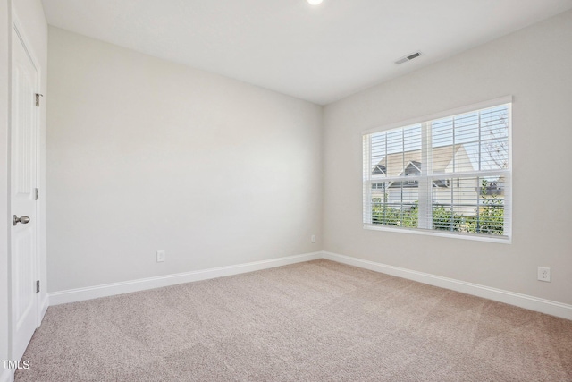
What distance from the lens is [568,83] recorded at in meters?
2.44

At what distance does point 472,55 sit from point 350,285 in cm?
291

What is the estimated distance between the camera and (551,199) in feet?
8.27

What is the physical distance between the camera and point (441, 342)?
2.05 metres

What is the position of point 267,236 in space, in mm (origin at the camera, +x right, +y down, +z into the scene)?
(-275, 685, 4184)

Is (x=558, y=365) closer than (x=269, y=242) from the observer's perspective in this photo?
Yes

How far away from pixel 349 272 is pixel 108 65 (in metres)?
3.84

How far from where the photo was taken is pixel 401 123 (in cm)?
369

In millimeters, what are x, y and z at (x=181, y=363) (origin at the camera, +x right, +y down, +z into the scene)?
(-664, 1099, 1773)

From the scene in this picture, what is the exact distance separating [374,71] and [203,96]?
2.23m

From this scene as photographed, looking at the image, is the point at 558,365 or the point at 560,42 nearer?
the point at 558,365

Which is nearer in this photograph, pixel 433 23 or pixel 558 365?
pixel 558 365

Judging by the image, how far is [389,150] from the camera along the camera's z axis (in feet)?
12.8

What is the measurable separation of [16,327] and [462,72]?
4.44m

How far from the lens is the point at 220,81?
373 cm

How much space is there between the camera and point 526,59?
2.67 metres

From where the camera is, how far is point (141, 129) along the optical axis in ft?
10.3

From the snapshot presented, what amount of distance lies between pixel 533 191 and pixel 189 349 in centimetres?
327

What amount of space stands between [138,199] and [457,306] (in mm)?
3494

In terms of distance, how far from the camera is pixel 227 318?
2445mm

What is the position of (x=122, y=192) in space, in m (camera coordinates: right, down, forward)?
(-1.77, 0.02, 3.02)

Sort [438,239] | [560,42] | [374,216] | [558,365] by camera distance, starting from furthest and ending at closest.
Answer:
[374,216], [438,239], [560,42], [558,365]

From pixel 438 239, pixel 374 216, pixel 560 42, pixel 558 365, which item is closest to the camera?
pixel 558 365
